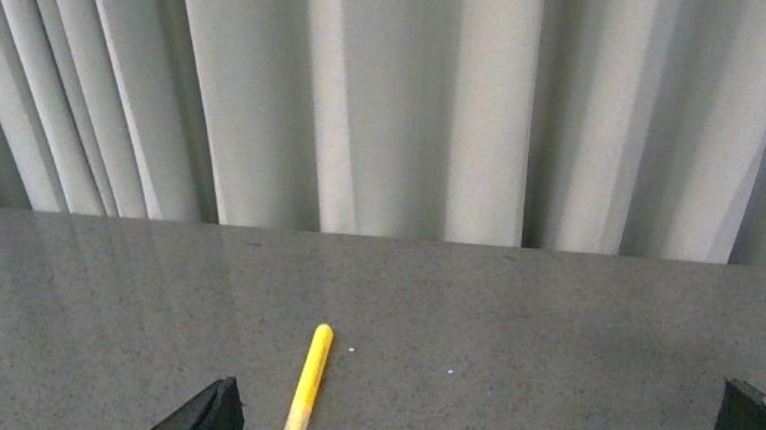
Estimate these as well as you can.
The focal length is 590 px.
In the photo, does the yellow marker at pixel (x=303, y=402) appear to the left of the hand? yes
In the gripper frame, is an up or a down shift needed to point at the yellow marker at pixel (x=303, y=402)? down
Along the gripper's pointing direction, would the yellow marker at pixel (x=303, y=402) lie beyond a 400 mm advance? no
